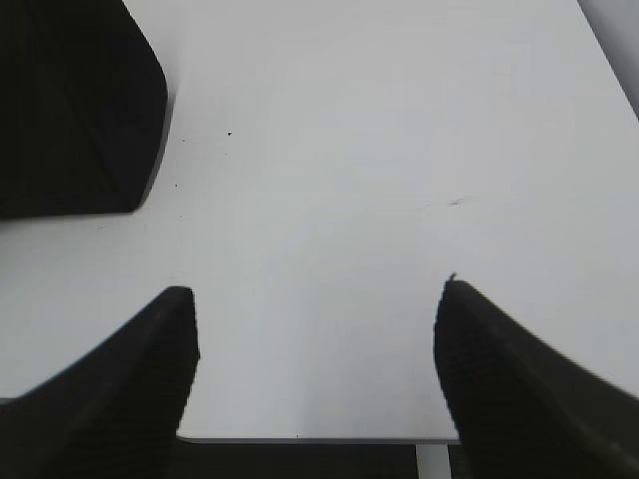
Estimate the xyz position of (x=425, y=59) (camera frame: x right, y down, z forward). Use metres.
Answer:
(0.108, -0.168, 0.510)

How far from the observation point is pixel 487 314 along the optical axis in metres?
0.100

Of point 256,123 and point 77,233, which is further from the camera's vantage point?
point 256,123

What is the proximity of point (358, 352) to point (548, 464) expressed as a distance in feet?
0.913

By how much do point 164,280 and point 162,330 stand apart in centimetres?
29.7

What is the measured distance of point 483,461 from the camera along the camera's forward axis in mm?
95

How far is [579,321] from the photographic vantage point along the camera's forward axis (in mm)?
348

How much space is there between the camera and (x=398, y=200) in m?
0.412

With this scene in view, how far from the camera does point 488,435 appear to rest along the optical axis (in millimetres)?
92

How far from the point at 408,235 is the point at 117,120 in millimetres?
246

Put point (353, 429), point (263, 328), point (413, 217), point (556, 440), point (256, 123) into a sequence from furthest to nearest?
point (256, 123) → point (413, 217) → point (263, 328) → point (353, 429) → point (556, 440)

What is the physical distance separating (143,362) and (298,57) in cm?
47.7

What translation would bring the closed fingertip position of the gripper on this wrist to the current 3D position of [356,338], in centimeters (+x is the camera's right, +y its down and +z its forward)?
(2.6, 5.8, 22.6)

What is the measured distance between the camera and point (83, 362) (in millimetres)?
84

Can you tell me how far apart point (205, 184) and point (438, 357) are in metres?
0.344

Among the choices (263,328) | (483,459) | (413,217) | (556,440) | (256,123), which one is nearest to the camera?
(556,440)

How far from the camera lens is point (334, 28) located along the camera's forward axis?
0.545 meters

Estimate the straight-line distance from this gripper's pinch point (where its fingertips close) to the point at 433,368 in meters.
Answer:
0.238

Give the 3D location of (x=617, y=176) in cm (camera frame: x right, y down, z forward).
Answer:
(25.0, -3.8, 41.7)

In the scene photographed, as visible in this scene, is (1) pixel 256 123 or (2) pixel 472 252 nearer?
(2) pixel 472 252

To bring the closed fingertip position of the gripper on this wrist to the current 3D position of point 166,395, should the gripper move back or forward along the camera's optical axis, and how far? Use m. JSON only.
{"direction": "back", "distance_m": 0.021}

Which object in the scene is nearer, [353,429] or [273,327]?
[353,429]

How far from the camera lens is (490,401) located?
0.091 metres

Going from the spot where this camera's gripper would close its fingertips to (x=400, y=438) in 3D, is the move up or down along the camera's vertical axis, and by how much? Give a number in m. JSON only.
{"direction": "down", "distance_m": 0.112}

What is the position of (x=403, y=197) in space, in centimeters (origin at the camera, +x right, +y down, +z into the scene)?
(7.0, -2.1, 41.4)

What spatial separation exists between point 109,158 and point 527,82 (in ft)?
1.280

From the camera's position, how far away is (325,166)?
436mm
